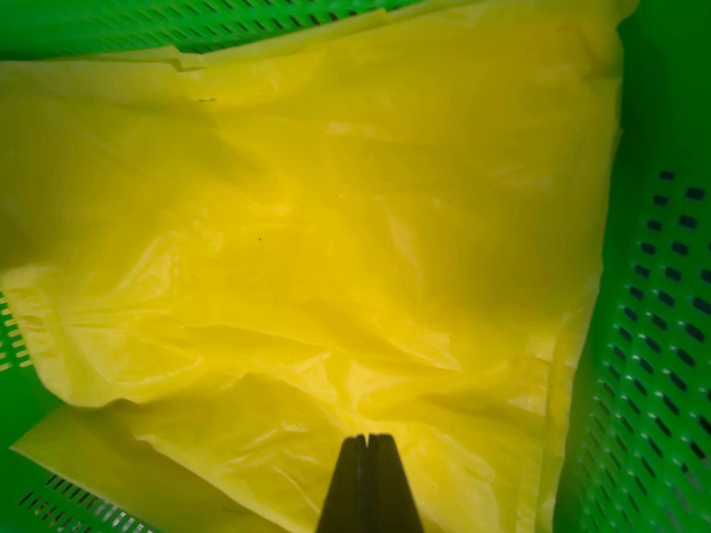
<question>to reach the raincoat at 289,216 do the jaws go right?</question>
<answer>Nope</answer>
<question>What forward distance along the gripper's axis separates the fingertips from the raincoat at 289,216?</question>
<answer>7.4 cm</answer>
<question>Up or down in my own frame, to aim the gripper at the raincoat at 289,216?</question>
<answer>Up</answer>
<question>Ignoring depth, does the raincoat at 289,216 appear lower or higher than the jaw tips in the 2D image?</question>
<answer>Higher</answer>
